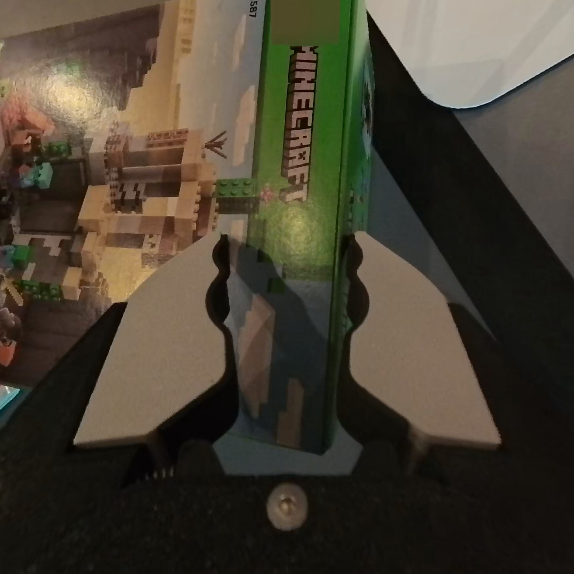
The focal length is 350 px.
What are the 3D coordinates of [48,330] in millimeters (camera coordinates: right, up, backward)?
(-114, -20, -170)

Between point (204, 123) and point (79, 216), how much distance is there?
0.08 metres

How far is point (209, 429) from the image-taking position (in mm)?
74

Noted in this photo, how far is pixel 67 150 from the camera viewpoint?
169mm

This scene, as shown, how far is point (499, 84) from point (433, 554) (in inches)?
9.06

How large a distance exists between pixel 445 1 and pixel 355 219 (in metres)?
0.17

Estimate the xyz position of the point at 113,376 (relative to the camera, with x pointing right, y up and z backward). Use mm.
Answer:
(-36, -18, -75)

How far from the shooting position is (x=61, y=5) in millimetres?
306

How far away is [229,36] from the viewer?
5.67 inches

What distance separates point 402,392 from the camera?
72 mm

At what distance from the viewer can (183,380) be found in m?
0.07

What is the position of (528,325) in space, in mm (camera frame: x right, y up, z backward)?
(127, -19, -188)

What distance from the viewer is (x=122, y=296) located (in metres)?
0.16

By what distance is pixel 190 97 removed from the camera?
0.15m

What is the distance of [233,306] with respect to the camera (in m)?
0.14

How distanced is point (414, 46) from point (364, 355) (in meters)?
0.21
